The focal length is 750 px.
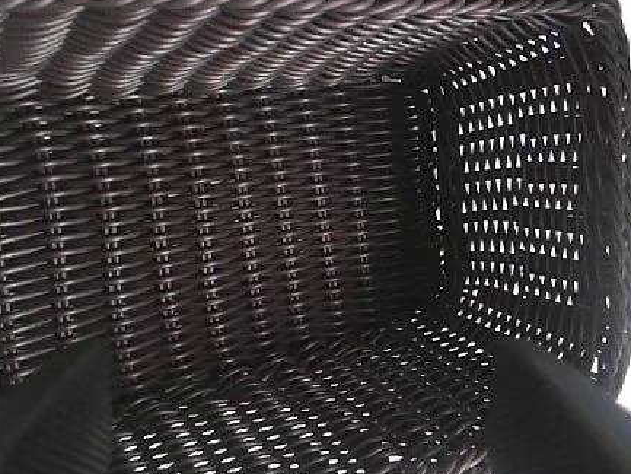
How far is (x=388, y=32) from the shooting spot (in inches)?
10.18

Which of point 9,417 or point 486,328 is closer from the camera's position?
point 9,417

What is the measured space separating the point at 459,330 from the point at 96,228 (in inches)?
6.87

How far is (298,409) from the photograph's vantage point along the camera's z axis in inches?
11.46

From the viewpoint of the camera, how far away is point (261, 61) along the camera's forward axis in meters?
0.265

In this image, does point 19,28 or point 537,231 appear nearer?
point 19,28

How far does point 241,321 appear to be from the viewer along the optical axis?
310 millimetres

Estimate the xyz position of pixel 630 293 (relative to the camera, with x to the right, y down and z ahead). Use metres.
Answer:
(0.131, 0.024, 0.318)

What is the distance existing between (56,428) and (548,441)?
0.064 metres

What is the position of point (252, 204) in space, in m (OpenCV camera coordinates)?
(-0.026, -0.013, 0.310)

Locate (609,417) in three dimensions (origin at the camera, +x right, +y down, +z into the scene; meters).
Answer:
(0.037, 0.023, 0.097)

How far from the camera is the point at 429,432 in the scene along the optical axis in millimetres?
282

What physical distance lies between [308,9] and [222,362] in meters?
0.154

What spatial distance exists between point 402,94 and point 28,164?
17.2 cm

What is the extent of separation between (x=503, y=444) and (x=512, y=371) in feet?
0.042

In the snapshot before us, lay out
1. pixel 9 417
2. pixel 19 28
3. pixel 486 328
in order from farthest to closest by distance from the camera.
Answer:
pixel 486 328, pixel 19 28, pixel 9 417

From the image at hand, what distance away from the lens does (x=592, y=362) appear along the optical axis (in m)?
0.326

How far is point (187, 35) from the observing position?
0.216 meters

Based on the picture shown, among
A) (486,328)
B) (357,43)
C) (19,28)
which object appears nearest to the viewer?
(19,28)

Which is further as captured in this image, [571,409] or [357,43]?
[357,43]

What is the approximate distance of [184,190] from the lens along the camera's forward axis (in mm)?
291

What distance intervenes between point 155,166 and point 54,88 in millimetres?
49

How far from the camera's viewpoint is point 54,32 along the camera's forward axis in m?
0.196
